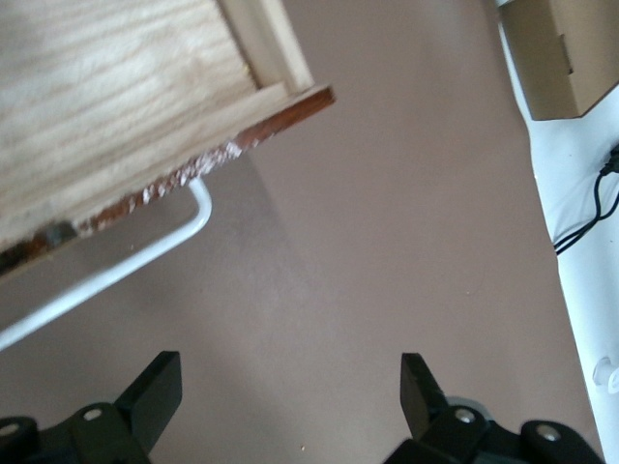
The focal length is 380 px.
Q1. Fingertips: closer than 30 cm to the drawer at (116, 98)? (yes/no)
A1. Yes

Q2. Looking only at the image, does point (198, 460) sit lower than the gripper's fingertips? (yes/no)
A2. Yes

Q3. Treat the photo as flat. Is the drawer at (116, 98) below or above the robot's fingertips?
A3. Above

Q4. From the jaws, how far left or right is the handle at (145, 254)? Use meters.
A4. 0.143 m left

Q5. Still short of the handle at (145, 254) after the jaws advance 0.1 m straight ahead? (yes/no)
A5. Yes

